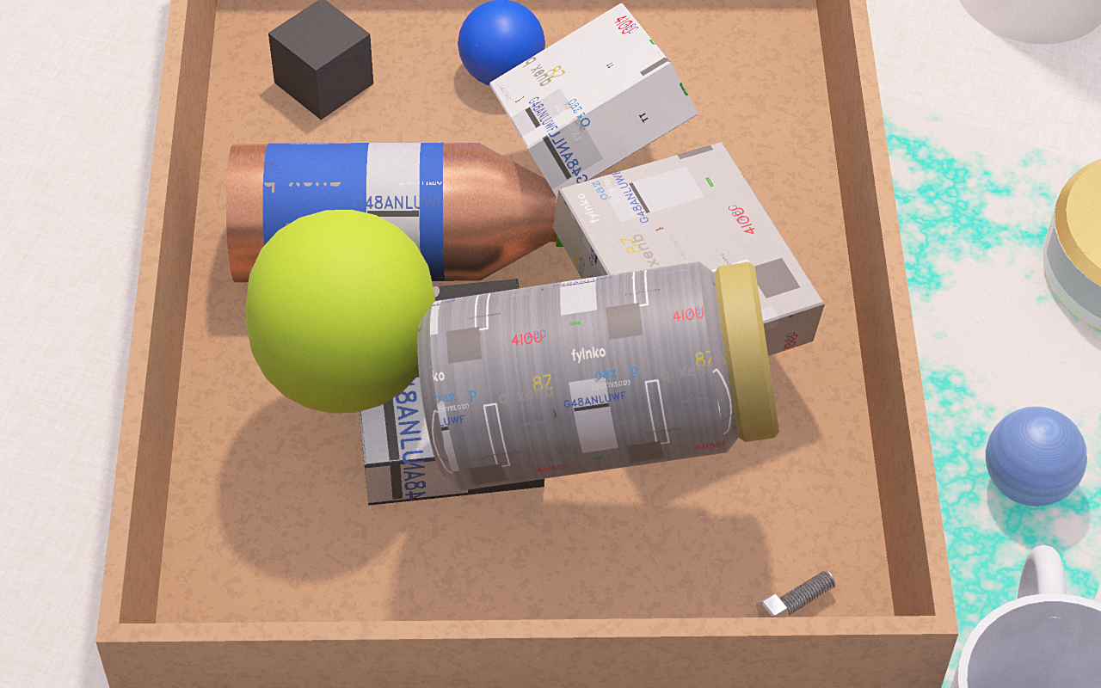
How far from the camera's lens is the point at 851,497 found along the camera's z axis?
0.899 metres

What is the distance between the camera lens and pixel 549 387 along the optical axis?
79.6 cm

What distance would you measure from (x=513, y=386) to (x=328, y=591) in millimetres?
131

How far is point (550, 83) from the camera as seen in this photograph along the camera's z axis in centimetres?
94.8

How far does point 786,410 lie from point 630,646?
0.176 metres

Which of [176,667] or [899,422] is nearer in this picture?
[176,667]

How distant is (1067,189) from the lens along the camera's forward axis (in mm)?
958

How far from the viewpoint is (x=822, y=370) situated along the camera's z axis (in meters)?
0.937

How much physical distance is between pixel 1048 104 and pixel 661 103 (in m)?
0.219

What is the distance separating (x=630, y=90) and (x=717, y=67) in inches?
5.48

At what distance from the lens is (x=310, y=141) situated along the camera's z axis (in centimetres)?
101.0

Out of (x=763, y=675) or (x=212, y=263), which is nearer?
(x=763, y=675)

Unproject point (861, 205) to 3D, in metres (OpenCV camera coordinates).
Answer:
(0.131, -0.058, 0.938)

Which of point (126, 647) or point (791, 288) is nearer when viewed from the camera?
point (126, 647)

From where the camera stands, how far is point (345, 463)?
0.905 metres

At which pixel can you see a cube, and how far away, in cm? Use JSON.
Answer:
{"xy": [321, 58], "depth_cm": 99.6}

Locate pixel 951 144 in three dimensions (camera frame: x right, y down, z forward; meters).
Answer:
(0.183, -0.091, 1.017)

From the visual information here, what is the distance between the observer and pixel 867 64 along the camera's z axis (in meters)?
0.944

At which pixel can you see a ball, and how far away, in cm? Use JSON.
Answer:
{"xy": [498, 39], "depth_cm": 100.1}
